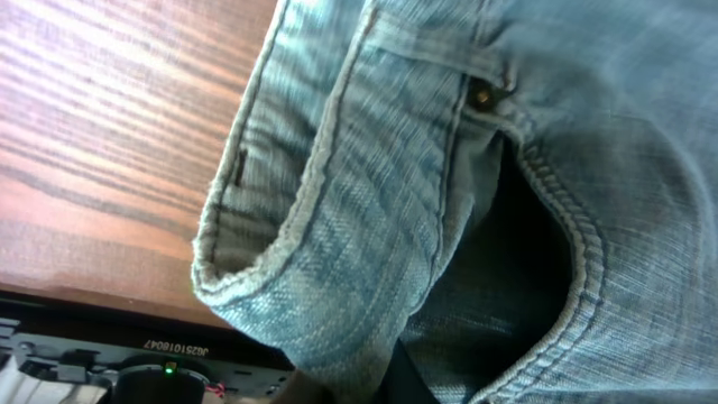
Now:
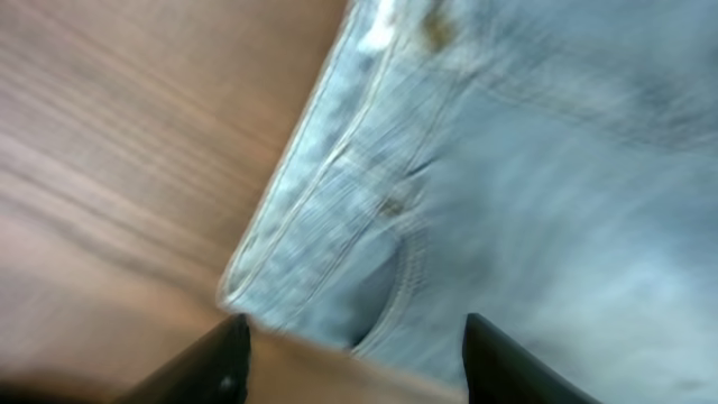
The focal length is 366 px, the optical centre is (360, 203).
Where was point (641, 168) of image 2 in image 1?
out of view
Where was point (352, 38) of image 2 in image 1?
out of view
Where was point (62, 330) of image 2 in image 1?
[71, 252]
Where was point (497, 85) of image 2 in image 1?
out of view
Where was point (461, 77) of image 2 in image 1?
out of view
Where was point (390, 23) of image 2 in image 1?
out of view
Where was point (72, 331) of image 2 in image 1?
[81, 253]
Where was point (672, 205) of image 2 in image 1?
out of view
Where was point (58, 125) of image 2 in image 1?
out of view
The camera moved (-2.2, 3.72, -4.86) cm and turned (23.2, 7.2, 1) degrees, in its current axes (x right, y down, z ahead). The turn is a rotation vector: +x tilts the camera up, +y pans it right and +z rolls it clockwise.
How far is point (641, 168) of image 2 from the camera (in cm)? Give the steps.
Same point in image 1: out of view, so can't triangulate
Depth by eye ≈ 24.4 cm
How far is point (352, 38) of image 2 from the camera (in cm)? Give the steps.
Same point in image 1: out of view, so can't triangulate
Depth by eye ≈ 18.4 cm
